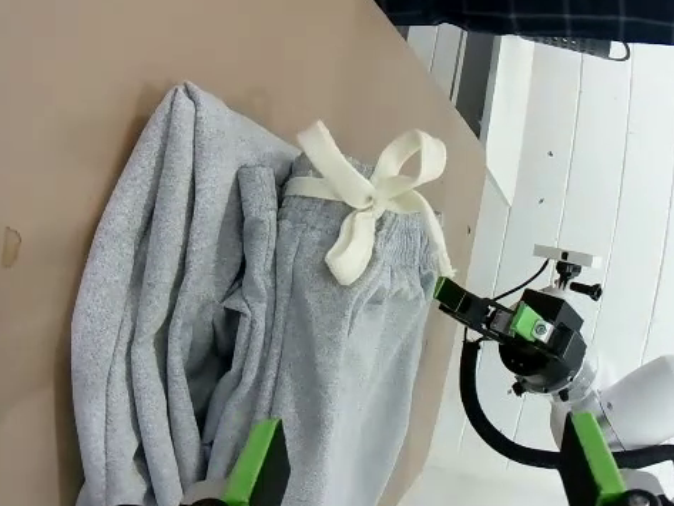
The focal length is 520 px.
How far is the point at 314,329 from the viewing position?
209 mm

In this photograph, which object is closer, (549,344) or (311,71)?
(311,71)

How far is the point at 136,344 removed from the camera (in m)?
0.18

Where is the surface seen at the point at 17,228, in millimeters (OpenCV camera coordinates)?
(-97, -7, 136)

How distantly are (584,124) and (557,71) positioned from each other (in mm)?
204

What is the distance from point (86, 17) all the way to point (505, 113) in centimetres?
93.5

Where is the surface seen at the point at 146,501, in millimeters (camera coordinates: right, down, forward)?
(-82, 104, 191)

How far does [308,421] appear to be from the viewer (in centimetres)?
20.6

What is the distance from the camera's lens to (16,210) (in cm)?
13.5

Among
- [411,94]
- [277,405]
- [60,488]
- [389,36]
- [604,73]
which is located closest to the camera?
[60,488]

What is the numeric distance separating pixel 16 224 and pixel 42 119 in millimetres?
33

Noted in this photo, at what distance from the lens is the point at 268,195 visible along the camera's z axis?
0.699 feet

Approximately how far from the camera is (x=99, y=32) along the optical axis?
5.82 inches

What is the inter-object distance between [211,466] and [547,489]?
1.77 metres

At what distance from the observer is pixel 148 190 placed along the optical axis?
18.0 centimetres

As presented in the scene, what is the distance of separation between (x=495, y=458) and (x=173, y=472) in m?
1.73

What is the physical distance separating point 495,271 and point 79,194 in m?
1.59

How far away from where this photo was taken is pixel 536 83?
5.205 ft

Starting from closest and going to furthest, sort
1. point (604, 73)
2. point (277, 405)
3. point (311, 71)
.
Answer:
point (277, 405)
point (311, 71)
point (604, 73)

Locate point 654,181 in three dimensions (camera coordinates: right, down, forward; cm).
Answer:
(104.1, -23.5, 146.1)

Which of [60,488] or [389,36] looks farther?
[389,36]

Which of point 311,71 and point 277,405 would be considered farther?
point 311,71

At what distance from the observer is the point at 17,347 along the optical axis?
14.1 cm
